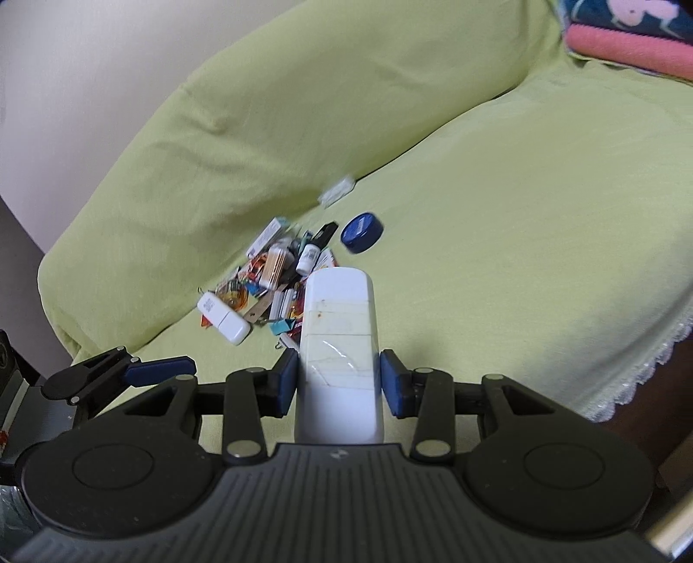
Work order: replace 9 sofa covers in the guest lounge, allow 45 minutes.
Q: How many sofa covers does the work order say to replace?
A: 9 sofa covers
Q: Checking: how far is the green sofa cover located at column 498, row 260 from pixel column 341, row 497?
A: Approx. 33.1 centimeters.
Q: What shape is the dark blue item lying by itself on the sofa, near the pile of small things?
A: It is round and fairly flat, like a short disc.
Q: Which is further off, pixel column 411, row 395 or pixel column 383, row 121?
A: Pixel column 383, row 121.
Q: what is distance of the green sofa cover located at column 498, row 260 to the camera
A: Approx. 32.0 centimeters.
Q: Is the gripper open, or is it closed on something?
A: Closed on a white object
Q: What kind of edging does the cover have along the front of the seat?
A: A white lacy trim
